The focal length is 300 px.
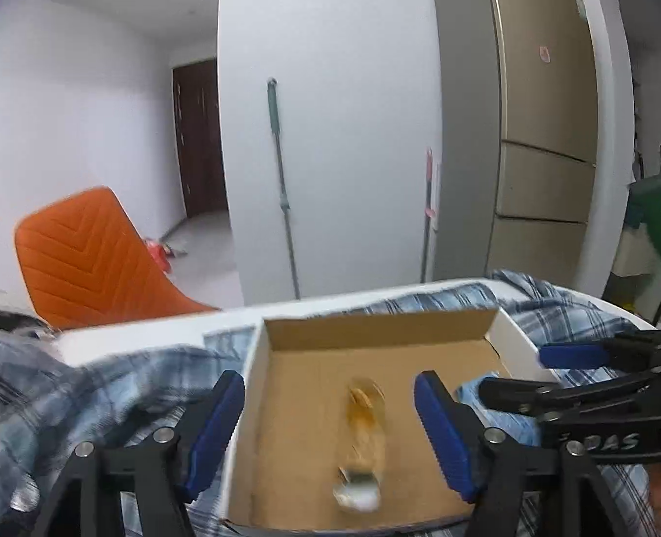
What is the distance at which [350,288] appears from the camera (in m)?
1.476

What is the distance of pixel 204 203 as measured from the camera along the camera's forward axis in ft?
12.220

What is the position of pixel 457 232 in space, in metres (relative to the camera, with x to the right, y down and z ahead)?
(0.533, -0.158, 1.184)

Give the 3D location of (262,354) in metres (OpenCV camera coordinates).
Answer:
(-0.058, 0.072, 0.242)

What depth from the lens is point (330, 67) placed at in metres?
1.048

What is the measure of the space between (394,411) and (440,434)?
0.476 feet

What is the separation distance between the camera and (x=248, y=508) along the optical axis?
13.4cm

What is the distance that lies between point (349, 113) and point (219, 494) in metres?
1.286

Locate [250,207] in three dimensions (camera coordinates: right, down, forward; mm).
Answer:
(-348, -269, 1256)

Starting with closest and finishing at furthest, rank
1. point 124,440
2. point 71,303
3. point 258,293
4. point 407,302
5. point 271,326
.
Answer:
point 124,440 → point 271,326 → point 407,302 → point 71,303 → point 258,293

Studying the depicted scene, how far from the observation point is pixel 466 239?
1103mm

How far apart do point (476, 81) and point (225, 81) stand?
0.965 meters

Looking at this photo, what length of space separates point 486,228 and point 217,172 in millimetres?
3491

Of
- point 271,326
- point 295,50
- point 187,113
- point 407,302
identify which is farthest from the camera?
point 187,113

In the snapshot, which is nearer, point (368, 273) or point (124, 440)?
point (124, 440)

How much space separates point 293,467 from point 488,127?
1.059 meters

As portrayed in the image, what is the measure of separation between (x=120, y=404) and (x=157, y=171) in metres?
3.487

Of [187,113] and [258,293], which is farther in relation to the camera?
[187,113]

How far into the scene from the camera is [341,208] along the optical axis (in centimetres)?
131.0

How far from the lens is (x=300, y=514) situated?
0.448 feet

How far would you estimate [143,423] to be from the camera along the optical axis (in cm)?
16.9

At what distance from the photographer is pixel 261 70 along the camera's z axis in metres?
1.020

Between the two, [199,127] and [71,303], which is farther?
[199,127]
